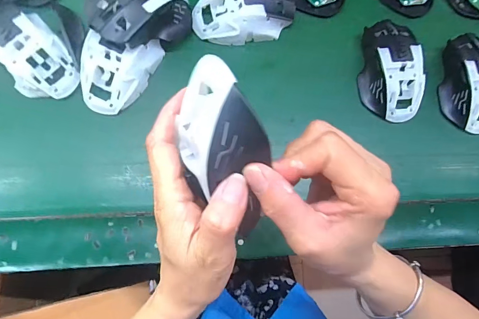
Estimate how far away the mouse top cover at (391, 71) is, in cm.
38.1
